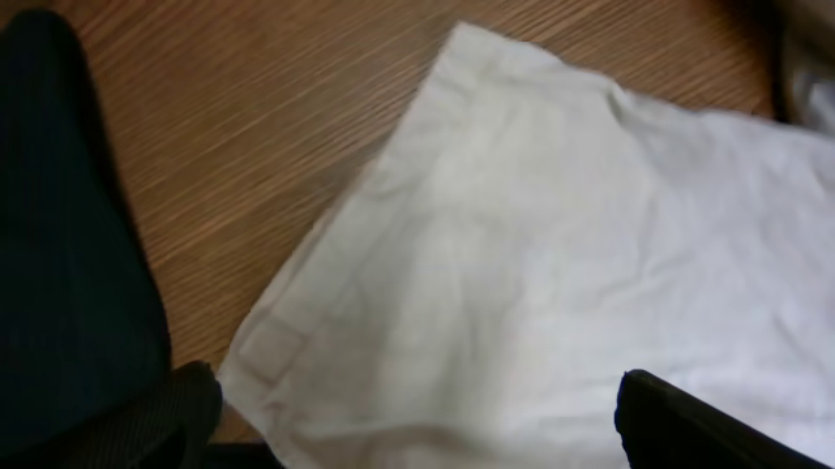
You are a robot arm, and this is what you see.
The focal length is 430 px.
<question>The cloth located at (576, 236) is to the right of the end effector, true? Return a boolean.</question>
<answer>True</answer>
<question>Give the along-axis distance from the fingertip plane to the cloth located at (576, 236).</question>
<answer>Something like 14.8 centimeters.</answer>
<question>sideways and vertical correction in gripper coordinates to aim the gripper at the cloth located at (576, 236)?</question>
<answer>Move 9.1 centimeters right and 3.6 centimeters down.</answer>
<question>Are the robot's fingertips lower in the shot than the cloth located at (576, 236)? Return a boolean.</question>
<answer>True.</answer>
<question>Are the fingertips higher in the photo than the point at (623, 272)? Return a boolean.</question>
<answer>False.</answer>
